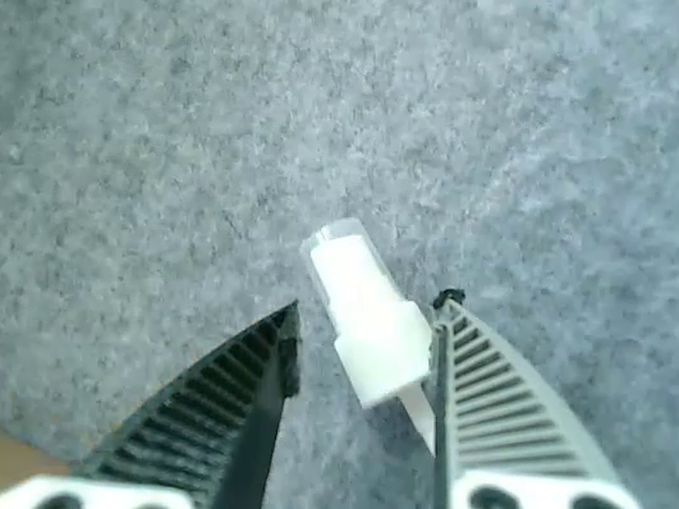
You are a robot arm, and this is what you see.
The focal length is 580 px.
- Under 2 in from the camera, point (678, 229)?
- no
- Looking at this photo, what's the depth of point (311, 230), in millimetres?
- Its depth is about 155 mm.
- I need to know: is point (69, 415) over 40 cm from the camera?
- no
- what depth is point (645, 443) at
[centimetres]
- Somewhere near 13.1 cm.
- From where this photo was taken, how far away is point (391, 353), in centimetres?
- That's 12.9 cm.
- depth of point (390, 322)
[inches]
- Maybe 5.1 in.
